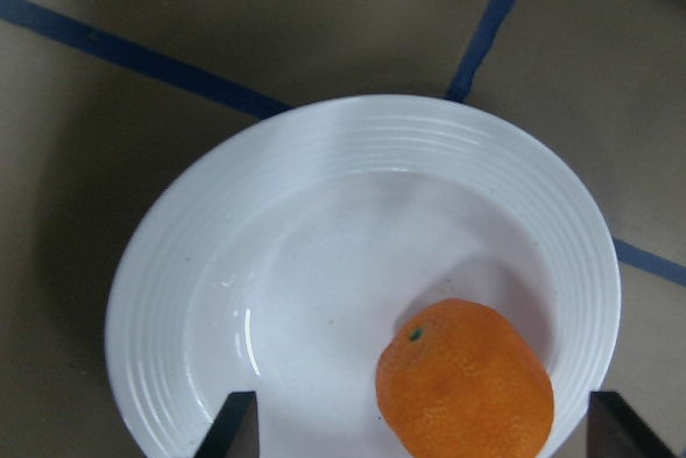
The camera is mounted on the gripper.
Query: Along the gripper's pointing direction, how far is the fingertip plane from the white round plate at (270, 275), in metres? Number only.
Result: 0.075
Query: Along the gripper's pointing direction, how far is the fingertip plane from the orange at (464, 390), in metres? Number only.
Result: 0.045
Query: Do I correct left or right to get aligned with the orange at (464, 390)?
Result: right
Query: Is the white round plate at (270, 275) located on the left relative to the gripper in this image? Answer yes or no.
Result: Yes.
